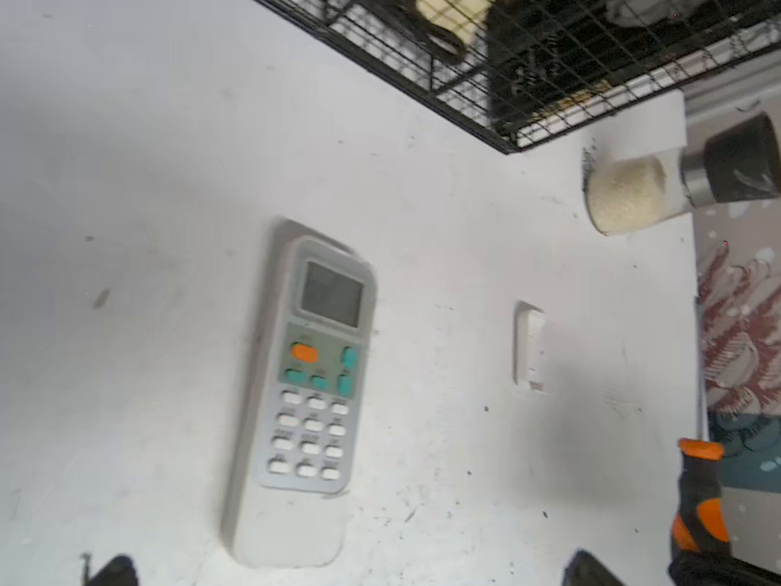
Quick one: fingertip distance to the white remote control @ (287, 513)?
approximately 116 millimetres
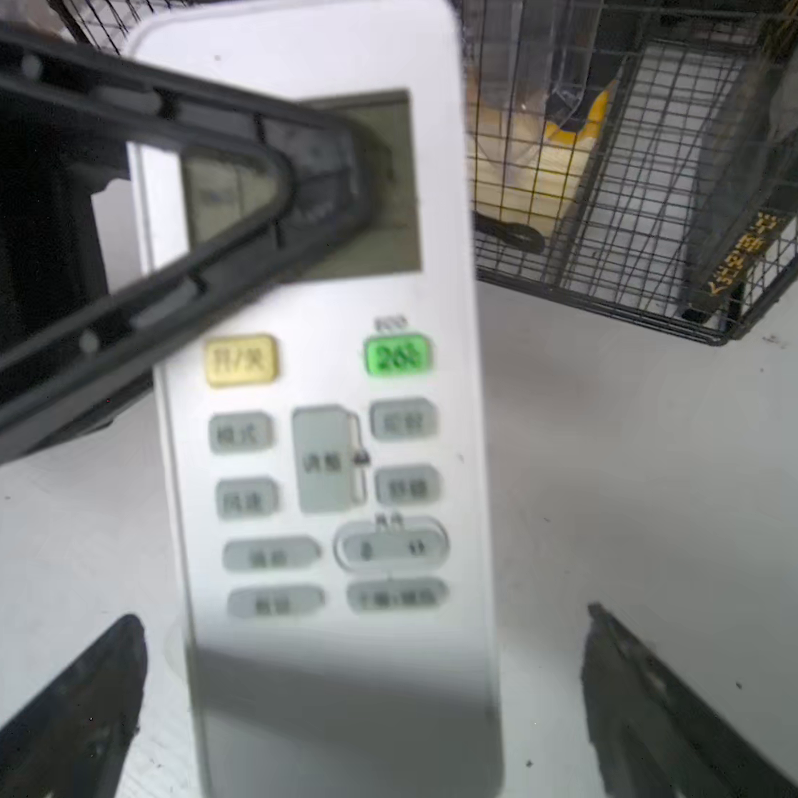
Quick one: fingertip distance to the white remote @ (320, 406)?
approximately 47 millimetres
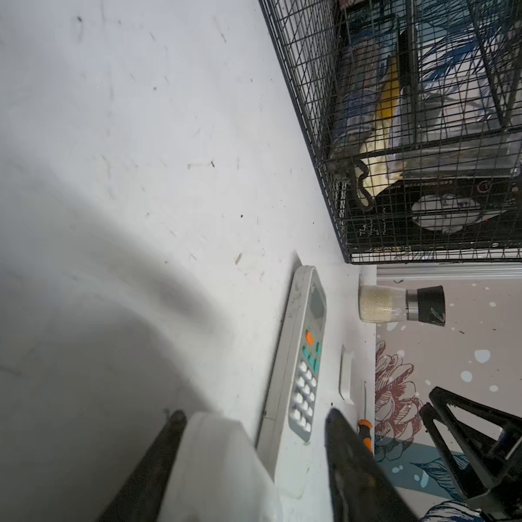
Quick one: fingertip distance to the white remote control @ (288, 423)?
approximately 81 millimetres
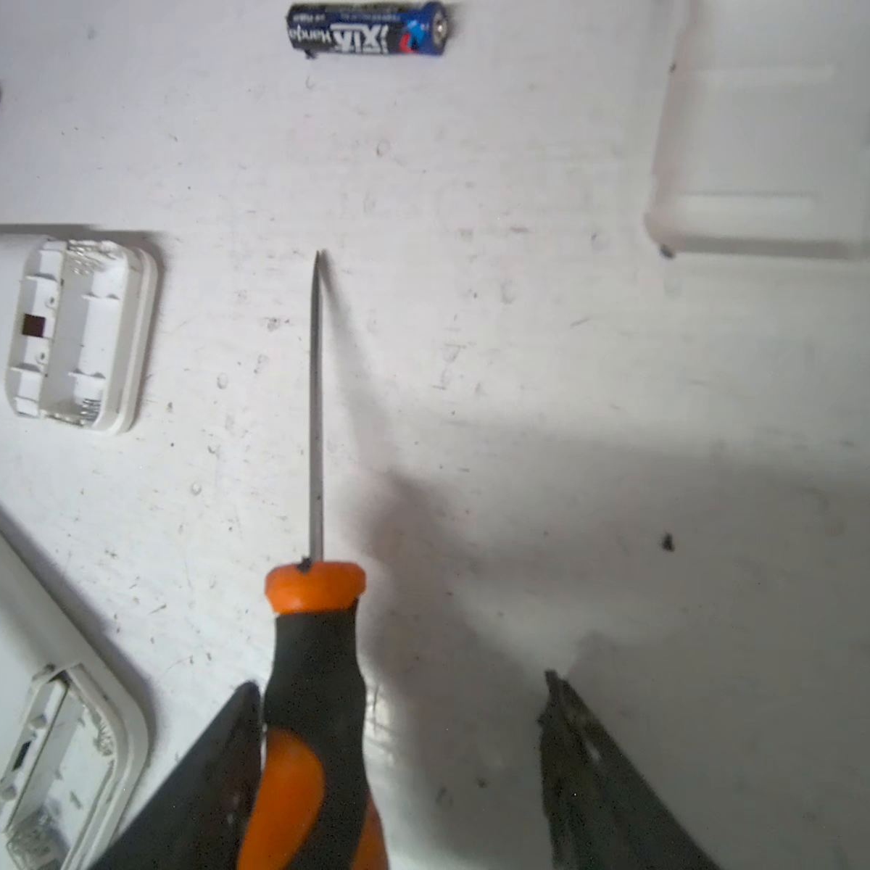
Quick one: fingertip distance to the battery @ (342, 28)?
approximately 145 millimetres
